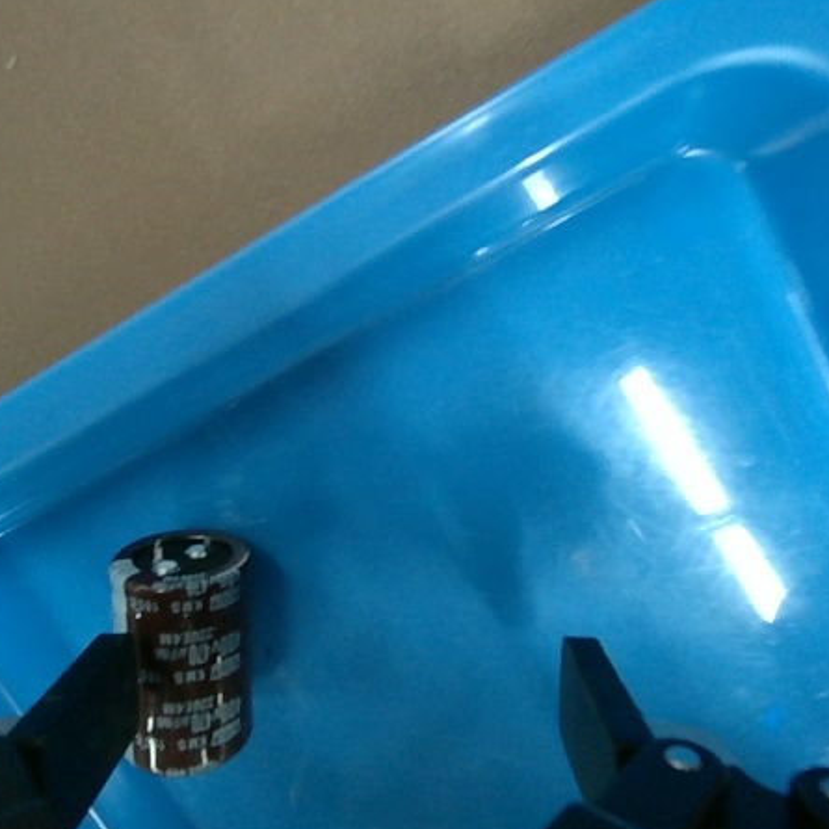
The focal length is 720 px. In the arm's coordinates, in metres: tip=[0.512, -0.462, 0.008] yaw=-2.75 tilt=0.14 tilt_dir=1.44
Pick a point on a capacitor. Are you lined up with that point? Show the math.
Capacitor: pixel (175, 580)
Spot straight below the gripper: (356, 646)
Offset right in the picture ≈ -0.033 m
Offset up in the picture ≈ 0.029 m
Picture right, in the arm's axes = (cos(yaw), sin(yaw)) = (cos(-2.75), sin(-2.75)) = (-0.924, -0.382)
Picture up, in the arm's axes = (-sin(yaw), cos(yaw)) = (0.382, -0.924)
Move = offset right × picture right + offset up × picture up = -0.033 × (-0.924, -0.382) + 0.029 × (0.382, -0.924) = (0.042, -0.014) m
Target = tip + move = (0.512, -0.462) + (0.042, -0.014) = (0.554, -0.476) m
Distance to move = √(0.042² + (-0.014)²) = 0.044 m
Lined up (within 0.02 m)? 0.044 ≥ 0.02, so no
